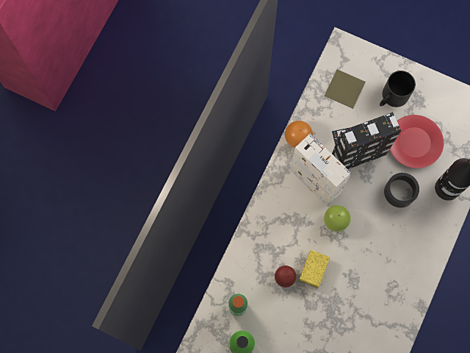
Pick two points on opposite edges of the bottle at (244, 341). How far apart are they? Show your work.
True size ≈ 6.4 cm
Opposite edges: (230, 341), (254, 341)
Size in pixels = 254 - 230 = 24 px
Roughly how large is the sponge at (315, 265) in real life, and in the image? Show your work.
True size ≈ 9.3 cm
Opposite edges: (308, 284), (320, 253)
Size in pixels = sqrt((320 - 308)^2 + (284 - 253)^2) = 33 px
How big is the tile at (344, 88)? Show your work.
True size ≈ 9.2 cm
Opposite edges: (330, 82), (358, 94)
Size in pixels = sqrt((358 - 330)^2 + (94 - 82)^2) = 30 px
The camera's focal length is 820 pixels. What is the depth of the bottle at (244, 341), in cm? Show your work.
Depth = focal length * true size / size in pixels = 820 * 6.4 / 24 = 218.7 cm
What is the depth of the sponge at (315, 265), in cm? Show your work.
Depth = focal length * true size / size in pixels = 820 * 9.3 / 33 = 231.1 cm
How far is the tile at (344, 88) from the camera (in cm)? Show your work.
Depth = focal length * true size / size in pixels = 820 * 9.2 / 30 = 251.5 cm
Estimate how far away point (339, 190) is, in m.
2.344
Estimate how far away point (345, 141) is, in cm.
222.5
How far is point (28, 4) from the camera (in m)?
2.734
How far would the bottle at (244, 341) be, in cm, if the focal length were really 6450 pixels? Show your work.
Depth = focal length * true size / size in pixels = 6450 * 6.4 / 24 = 1720.0 cm
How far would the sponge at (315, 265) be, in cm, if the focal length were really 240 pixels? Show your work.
Depth = focal length * true size / size in pixels = 240 * 9.3 / 33 = 67.6 cm
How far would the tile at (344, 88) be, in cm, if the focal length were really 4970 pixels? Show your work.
Depth = focal length * true size / size in pixels = 4970 * 9.2 / 30 = 1524.1 cm
